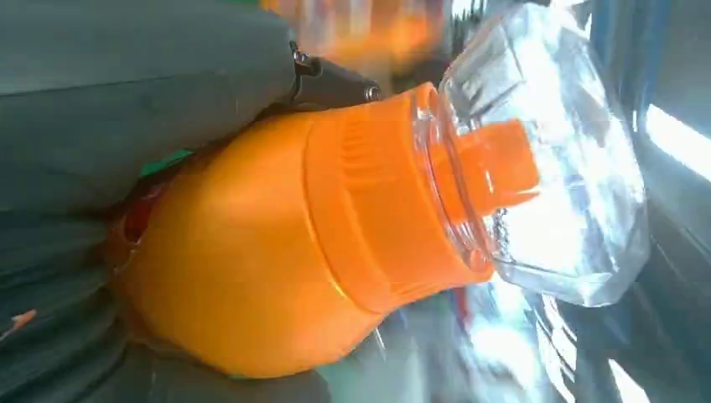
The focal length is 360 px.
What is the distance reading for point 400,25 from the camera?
56.4cm
